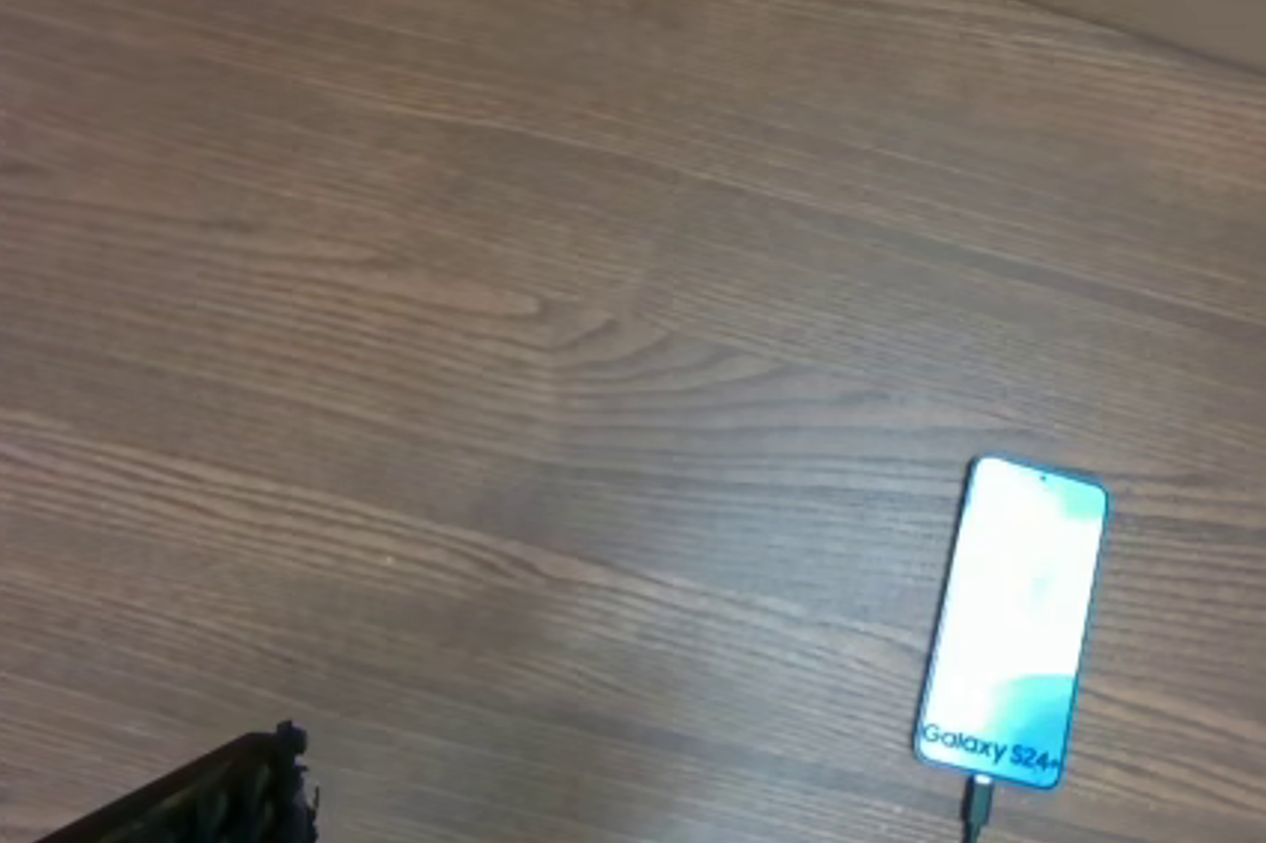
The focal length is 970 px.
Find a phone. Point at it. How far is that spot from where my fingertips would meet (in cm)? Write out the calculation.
Where the fingertips would meet: at (762, 791), depth: about 9.5 cm
Phone: at (1038, 510), depth: about 50.1 cm
Ahead = object depth - fingertip depth = 50.1 - 9.5 = 40.6 cm
Right of the fingertips: about 13.8 cm
Down from the fingertips: about -0.2 cm
Total distance = sqrt(ahead^2 + right^2 + down^2) = sqrt(40.6^2 + 13.8^2 + (-0.2)^2) = 42.9 cm
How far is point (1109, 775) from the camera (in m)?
0.488
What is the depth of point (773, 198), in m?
0.525
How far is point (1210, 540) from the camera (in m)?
0.519
